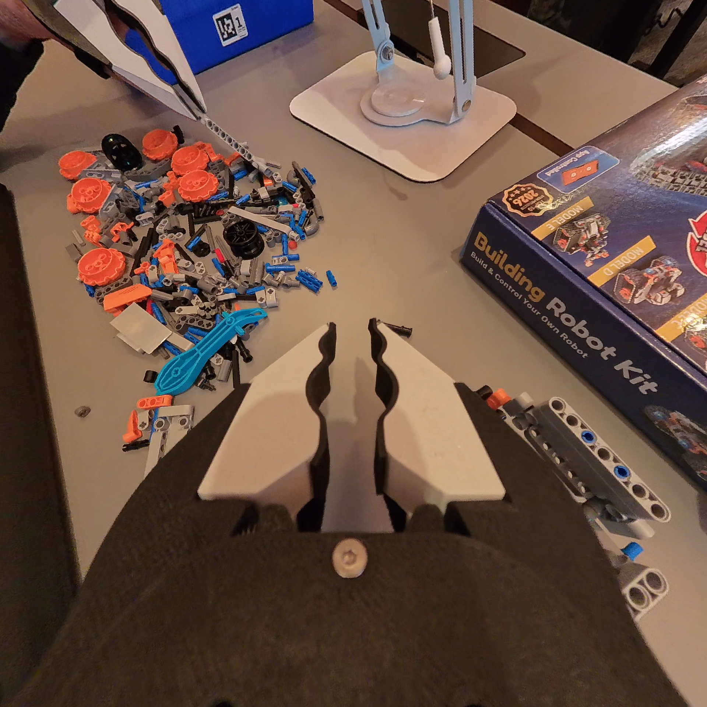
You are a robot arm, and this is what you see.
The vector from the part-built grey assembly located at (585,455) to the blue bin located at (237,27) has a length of 60.6 cm.
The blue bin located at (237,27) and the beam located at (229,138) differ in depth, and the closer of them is the beam.
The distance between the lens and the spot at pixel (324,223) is 28.3 cm.
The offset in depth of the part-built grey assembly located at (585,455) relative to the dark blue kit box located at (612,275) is -4.2 cm.
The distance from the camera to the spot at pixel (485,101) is 33.3 cm.
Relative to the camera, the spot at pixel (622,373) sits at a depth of 17.5 cm.
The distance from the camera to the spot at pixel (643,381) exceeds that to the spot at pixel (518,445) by 9.3 cm.
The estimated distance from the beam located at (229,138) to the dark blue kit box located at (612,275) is 33.7 cm.
